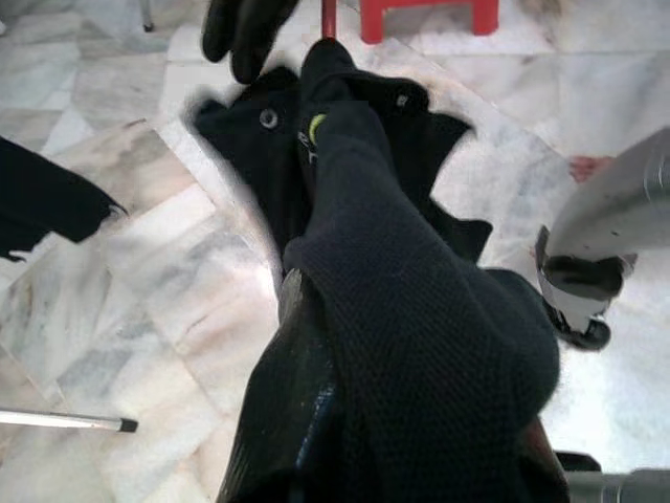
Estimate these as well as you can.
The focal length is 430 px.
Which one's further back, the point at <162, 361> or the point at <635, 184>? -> As for the point at <162, 361> and the point at <635, 184>, the farther away is the point at <162, 361>.
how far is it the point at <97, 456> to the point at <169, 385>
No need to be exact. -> The actual distance between the point at <97, 456> and the point at <169, 385> is close to 20 centimeters.
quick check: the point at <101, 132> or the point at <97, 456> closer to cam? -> Depth-wise, of the point at <101, 132> and the point at <97, 456>, the nearer is the point at <97, 456>.
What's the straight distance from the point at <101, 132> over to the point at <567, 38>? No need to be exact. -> The real-world distance between the point at <101, 132> and the point at <567, 38> is approximately 124 centimeters.
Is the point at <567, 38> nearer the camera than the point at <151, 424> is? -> No.
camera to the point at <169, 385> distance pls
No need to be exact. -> From where the picture was taken, the point at <169, 385> is about 90 centimeters away.
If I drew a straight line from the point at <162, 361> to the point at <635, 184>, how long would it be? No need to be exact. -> The segment joining the point at <162, 361> and the point at <635, 184> has a length of 90 centimeters.
